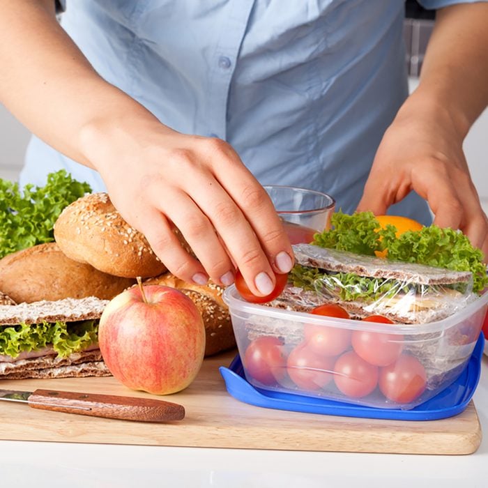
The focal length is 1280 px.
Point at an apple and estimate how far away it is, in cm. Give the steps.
Location: (153, 339)
Edge pixels: (119, 294), (186, 386)
Size in pixels = sqrt((186 - 119)^2 + (386 - 294)^2) = 114 px
Real size ≈ 8.2 cm
Distance = focal length * real size / size in pixels = 1280 * 8.2 / 114 = 92.1 cm
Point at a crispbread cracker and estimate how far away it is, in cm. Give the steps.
Location: (375, 266)
Edge pixels: (294, 254), (470, 280)
Size in pixels = sqrt((470 - 294)^2 + (280 - 254)^2) = 178 px
Real size ≈ 12.7 cm
Distance = focal length * real size / size in pixels = 1280 * 12.7 / 178 = 91.3 cm
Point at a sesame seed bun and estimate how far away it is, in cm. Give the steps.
Location: (104, 239)
Edge pixels: (61, 212), (159, 274)
Size in pixels = sqrt((159 - 61)^2 + (274 - 212)^2) = 116 px
Real size ≈ 9.3 cm
Distance = focal length * real size / size in pixels = 1280 * 9.3 / 116 = 102.6 cm
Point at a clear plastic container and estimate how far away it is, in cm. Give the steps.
Location: (353, 354)
Edge pixels: (238, 348), (468, 358)
Size in pixels = sqrt((468 - 238)^2 + (358 - 348)^2) = 230 px
Real size ≈ 16.2 cm
Distance = focal length * real size / size in pixels = 1280 * 16.2 / 230 = 90.2 cm
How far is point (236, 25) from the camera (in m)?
1.214
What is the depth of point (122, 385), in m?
0.954
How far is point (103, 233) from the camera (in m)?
1.029
